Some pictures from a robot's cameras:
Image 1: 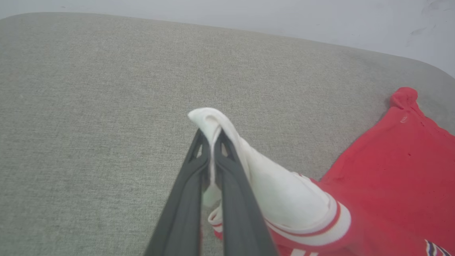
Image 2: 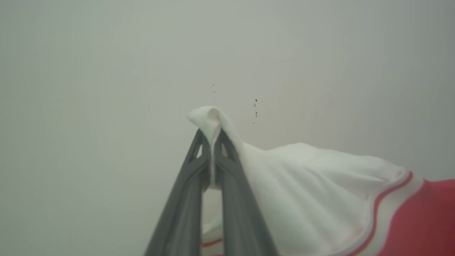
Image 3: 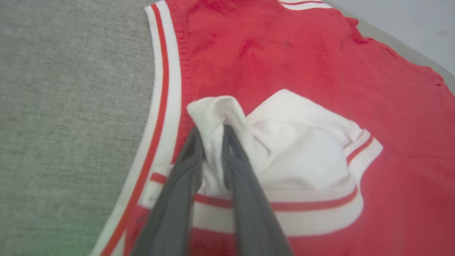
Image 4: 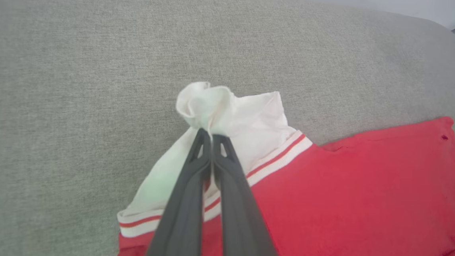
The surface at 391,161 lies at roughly 0.230 meters from the camera.
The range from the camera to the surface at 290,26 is 0.242 meters.
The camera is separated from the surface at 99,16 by 0.175 meters.
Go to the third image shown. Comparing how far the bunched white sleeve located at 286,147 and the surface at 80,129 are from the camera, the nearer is the surface at 80,129.
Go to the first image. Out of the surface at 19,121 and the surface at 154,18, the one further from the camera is the surface at 154,18.
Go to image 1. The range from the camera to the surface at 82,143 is 0.184 meters.
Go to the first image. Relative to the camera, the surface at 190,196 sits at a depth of 0.065 meters.
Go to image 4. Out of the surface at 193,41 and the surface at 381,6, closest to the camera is the surface at 193,41.
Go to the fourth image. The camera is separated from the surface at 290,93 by 0.210 meters.
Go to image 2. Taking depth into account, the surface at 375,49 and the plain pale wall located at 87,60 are 0.735 meters apart.
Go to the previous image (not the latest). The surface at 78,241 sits 0.073 meters from the camera.
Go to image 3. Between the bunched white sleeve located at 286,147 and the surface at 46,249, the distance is 0.113 meters.
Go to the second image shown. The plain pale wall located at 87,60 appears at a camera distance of 0.406 meters.
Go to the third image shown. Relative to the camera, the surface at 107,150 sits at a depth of 0.088 meters.
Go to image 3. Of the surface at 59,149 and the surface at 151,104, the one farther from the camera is the surface at 151,104.
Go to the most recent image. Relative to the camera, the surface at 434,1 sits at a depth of 0.515 meters.
